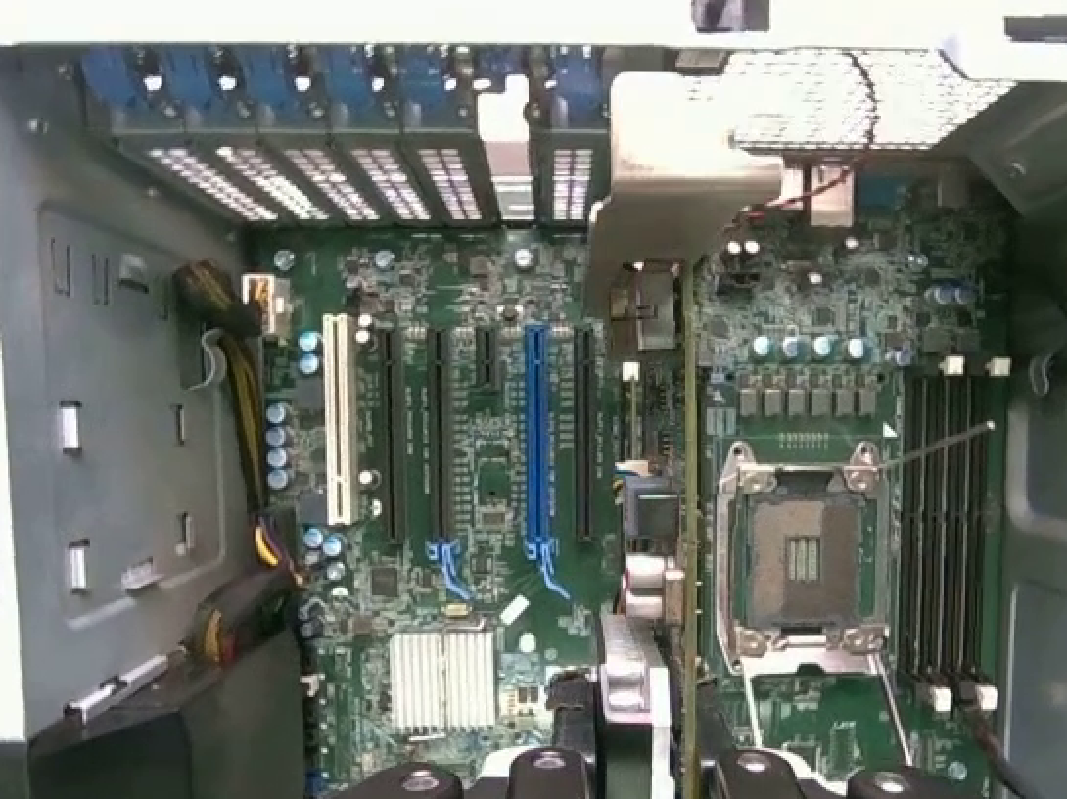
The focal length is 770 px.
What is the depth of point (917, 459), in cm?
33.5
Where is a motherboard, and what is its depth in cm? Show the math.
Location: (480, 463)
Edge pixels: (271, 490), (999, 484)
Apparent span = √((999 − 271)² + (490 − 484)²) = 728 px
Physical span ≈ 31.8 cm
Distance from the camera = focal length × physical span ÷ apparent span = 770 × 31.8 ÷ 728 = 33.6 cm
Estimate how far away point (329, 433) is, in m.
0.32
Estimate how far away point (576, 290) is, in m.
0.33
